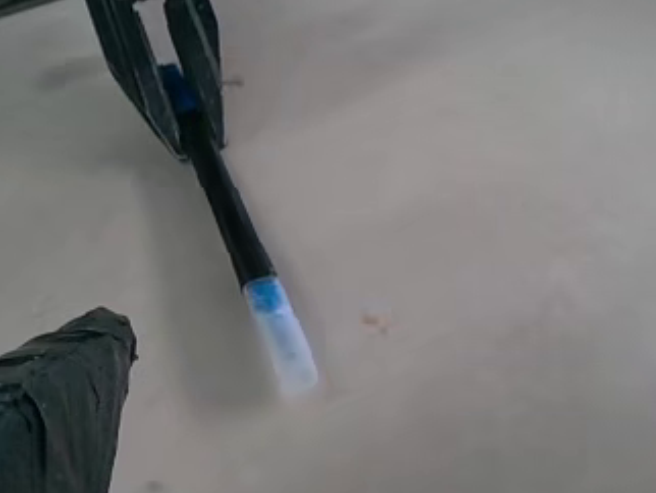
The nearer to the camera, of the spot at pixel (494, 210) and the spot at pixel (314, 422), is the spot at pixel (314, 422).
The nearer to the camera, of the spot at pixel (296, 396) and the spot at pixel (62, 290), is the spot at pixel (296, 396).
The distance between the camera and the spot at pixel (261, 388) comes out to twenty centimetres.
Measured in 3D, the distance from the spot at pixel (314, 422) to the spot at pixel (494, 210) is eight centimetres.
